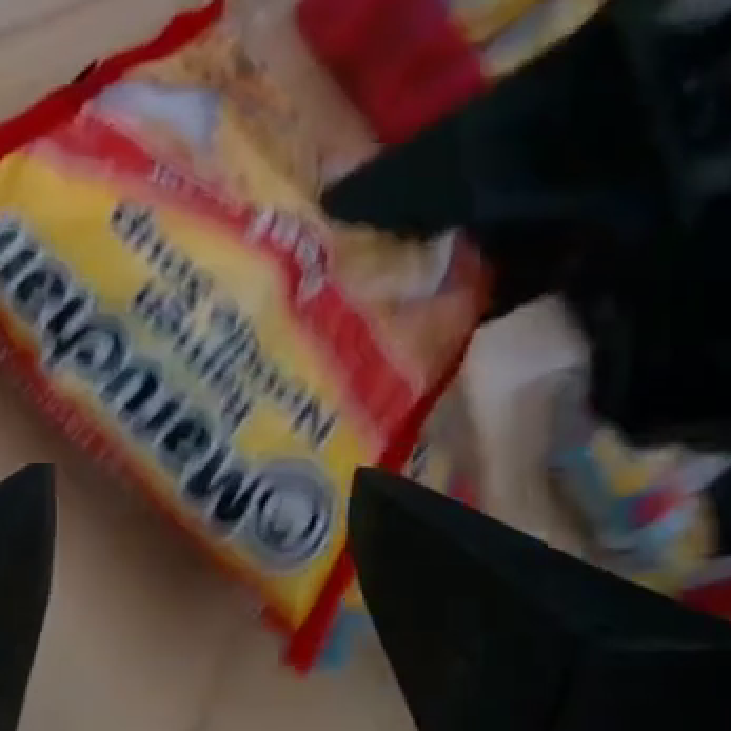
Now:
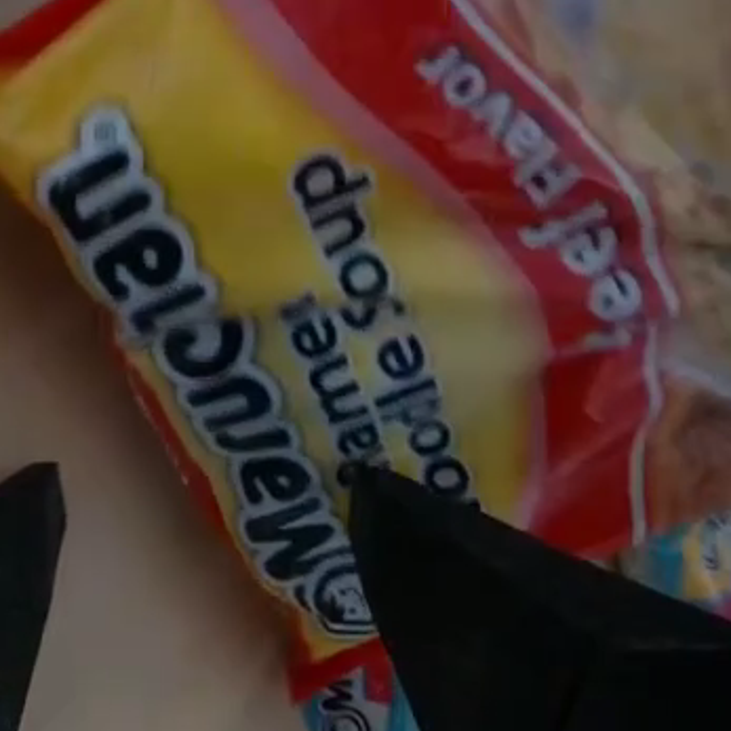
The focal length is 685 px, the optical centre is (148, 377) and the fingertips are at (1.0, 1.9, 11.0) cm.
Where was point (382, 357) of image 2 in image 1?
[212, 321]
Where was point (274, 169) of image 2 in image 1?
[97, 220]
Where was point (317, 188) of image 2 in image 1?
[123, 225]
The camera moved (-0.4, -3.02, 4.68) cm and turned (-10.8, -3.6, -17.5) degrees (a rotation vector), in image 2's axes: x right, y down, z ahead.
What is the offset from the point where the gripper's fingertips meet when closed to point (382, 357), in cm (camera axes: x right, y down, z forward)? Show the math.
Same point in image 1: (212, 321)
Lens distortion: small
Corrected for the turn = (212, 321) rotated by (10.8, 3.6, 17.5) degrees = (292, 218)
Parallax in y = 218 - 357 = -139 px
Pixels from centre = 218 - 377 = -159 px
Depth = (focal length × move down - pixels from centre × move ahead) / parallax = (685 × (-3.02) - (-159) × 4.68) / (-139) = (-2068.7 - (-744.12)) / (-139) = -1324.58 / (-139) = 9.5 cm
Right of the camera = (x - centre x) × depth / focal length = (382 - 148) × 9.5 / 685 = 3.2 cm
Down from the camera = (y - centre y) × depth / focal length = (357 - 377) × 9.5 / 685 = -0.3 cm
From the fingertips = (right, down, depth) - fingertips = (3.2, -0.3, 9.5) - (1.0, 1.9, 11.0) = (2.2, -2.2, -1.5) cm
Between the fingers? no
